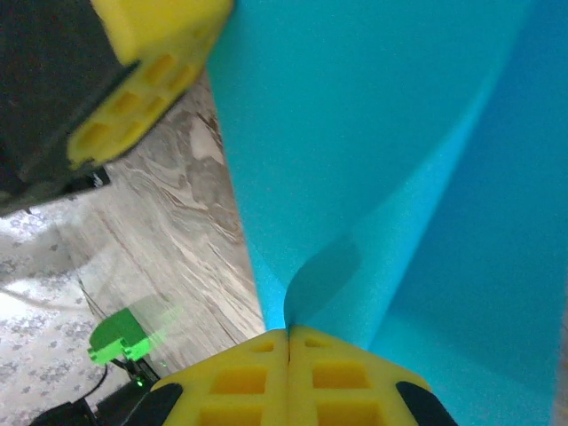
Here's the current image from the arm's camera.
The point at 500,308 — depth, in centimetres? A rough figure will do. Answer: 7cm
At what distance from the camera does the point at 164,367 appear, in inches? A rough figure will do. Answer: 15in
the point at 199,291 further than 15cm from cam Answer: yes
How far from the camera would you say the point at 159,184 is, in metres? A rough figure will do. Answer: 0.18m
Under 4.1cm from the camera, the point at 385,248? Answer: no
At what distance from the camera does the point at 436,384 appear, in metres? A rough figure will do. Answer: 0.09m
